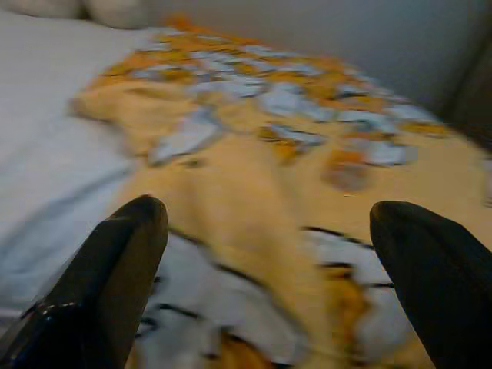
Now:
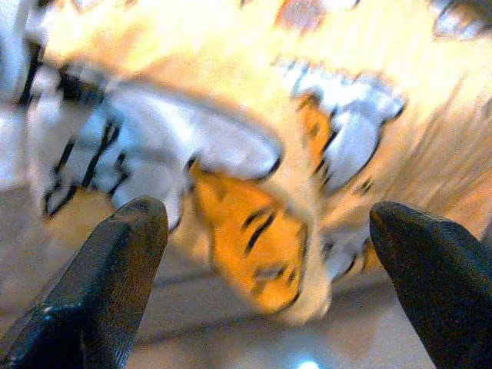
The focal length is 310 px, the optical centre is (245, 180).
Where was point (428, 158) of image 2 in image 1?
hidden
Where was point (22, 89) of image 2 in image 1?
hidden
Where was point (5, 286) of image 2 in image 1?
out of view
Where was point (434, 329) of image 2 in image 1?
on the gripper
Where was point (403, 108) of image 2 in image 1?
hidden
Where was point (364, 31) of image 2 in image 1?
hidden
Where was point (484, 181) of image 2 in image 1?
out of view
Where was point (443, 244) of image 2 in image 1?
on the gripper
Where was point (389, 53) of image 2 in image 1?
hidden
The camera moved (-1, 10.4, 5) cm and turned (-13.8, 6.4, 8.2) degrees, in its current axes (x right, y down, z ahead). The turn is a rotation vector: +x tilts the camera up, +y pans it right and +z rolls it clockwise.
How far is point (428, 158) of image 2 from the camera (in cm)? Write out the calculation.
Same point in image 1: hidden, so can't triangulate
Depth: about 40.5 cm
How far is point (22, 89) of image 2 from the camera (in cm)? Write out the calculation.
Same point in image 1: hidden, so can't triangulate
Depth: about 24.7 cm
